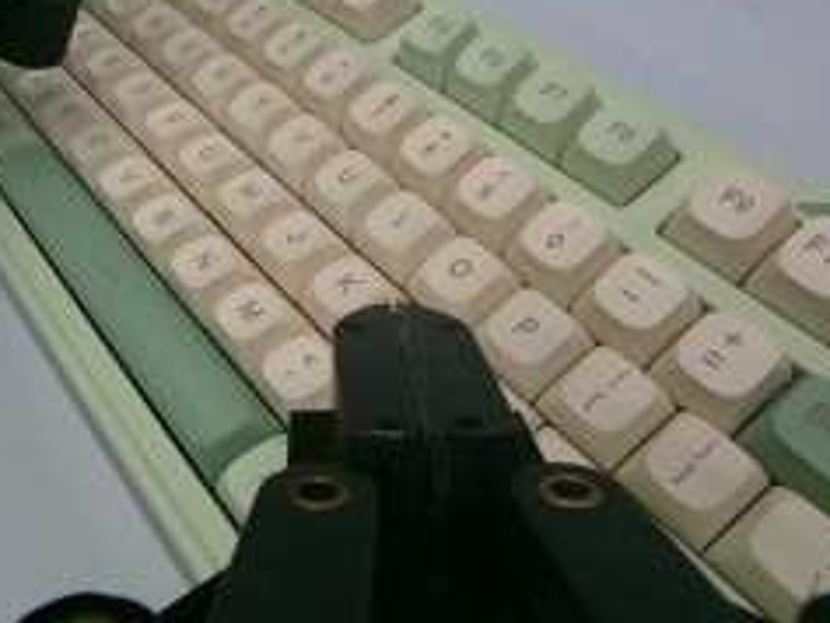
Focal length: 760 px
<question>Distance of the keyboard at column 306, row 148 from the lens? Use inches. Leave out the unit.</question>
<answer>7.1</answer>
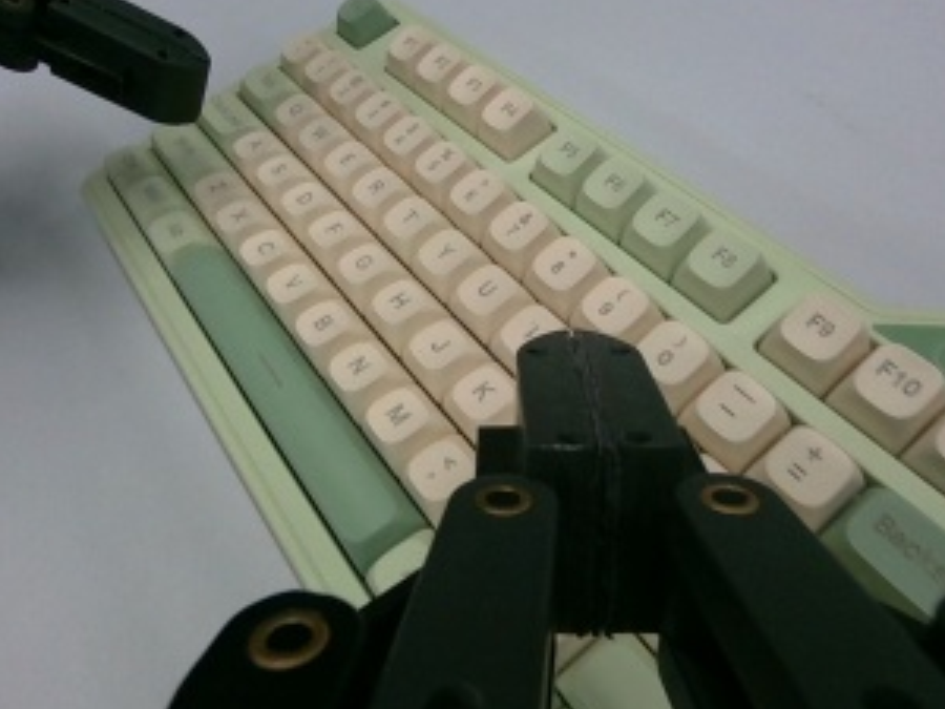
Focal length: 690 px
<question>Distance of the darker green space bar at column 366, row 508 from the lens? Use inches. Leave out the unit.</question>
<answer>5.9</answer>
